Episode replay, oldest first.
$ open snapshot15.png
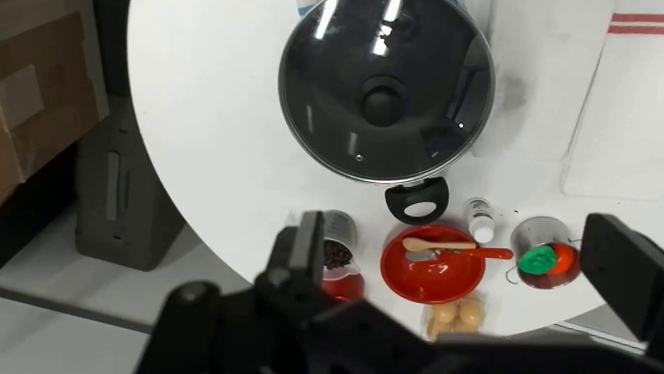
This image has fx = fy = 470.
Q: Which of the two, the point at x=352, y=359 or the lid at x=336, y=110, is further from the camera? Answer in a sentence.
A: The lid at x=336, y=110 is the farther one.
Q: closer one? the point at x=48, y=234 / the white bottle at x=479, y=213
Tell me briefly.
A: Looks like the white bottle at x=479, y=213.
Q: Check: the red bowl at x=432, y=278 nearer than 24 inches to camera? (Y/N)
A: N.
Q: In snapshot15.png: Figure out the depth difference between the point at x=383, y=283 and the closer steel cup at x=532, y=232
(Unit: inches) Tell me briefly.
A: Roughly 5.0 inches farther from the camera.
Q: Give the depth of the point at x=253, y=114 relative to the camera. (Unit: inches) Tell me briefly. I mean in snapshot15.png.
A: Somewhere near 27.6 inches.
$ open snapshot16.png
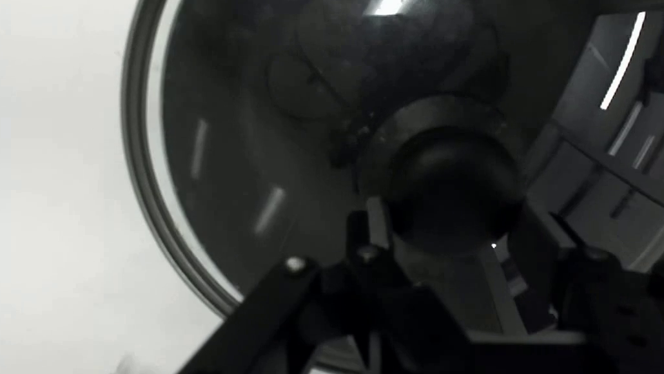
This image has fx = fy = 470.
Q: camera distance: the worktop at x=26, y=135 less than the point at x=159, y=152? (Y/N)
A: N.
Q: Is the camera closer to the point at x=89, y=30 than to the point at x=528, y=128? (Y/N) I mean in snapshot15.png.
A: N.
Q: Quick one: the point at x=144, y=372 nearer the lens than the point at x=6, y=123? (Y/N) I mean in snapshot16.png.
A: N.
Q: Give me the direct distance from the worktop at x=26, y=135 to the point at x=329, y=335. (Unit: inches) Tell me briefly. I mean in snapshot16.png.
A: 12.1 inches or so.
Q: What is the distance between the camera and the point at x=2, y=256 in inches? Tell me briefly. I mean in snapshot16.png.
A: 14.3 inches.
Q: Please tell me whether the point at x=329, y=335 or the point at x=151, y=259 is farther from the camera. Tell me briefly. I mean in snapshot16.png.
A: The point at x=151, y=259, by depth.
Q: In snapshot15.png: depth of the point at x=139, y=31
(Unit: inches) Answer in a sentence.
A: The camera is 25.9 inches from the point at x=139, y=31.
